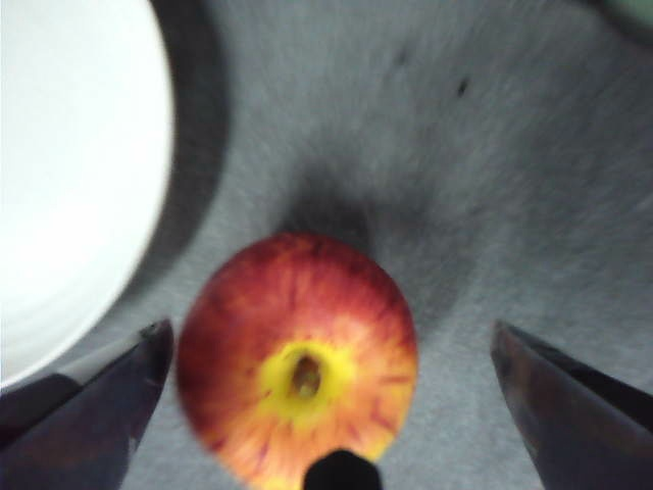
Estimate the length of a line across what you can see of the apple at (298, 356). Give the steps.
True span: about 6.3 cm
Edges: (181, 401), (409, 315)
Span in pixels = sqrt((409 - 181)^2 + (401 - 315)^2) = 244 px
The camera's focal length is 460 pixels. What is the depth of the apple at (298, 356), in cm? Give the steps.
Depth = focal length * true span / span in pixels = 460 * 6.3 / 244 = 11.9 cm
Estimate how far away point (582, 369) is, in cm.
10.3
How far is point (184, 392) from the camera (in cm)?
11.8
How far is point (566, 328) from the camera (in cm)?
17.7
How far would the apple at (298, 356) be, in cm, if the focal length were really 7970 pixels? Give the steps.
Depth = focal length * true span / span in pixels = 7970 * 6.3 / 244 = 205.8 cm
